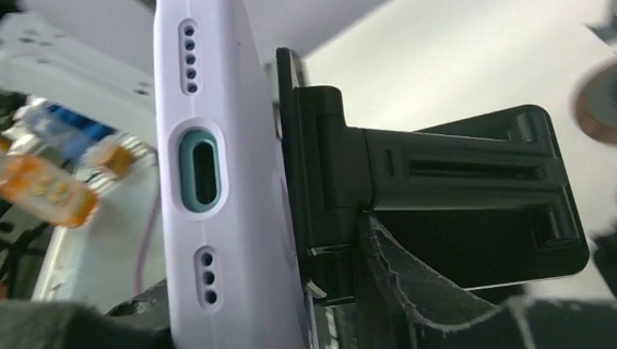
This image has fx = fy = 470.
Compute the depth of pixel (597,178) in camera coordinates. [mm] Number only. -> 368
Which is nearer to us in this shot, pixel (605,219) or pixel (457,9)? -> pixel (605,219)
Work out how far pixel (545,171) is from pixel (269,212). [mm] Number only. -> 121
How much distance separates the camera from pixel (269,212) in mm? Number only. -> 82
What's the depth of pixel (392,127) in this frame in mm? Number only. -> 538
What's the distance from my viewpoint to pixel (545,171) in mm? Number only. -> 164
